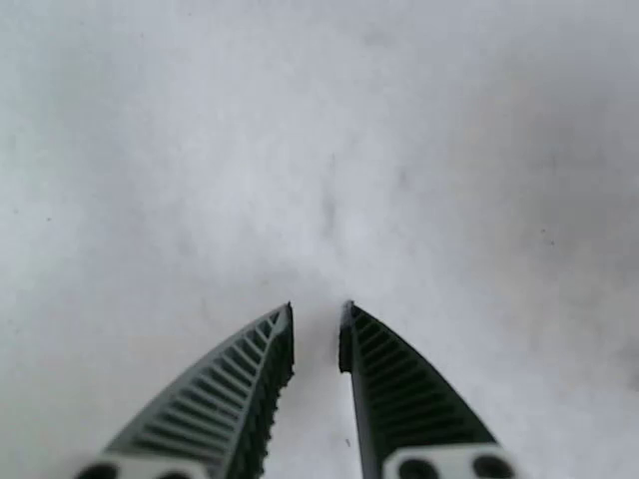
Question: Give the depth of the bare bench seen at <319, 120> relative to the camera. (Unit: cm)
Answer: Estimated at 13.4 cm.

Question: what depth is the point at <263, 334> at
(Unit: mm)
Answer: Its depth is about 113 mm.

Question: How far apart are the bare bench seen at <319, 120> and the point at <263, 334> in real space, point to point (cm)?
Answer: The distance is about 6.5 cm.

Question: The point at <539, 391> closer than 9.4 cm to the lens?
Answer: No.

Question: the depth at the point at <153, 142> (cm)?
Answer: Approximately 14.5 cm.

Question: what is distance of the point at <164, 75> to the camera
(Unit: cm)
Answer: Roughly 14.4 cm from the viewpoint.

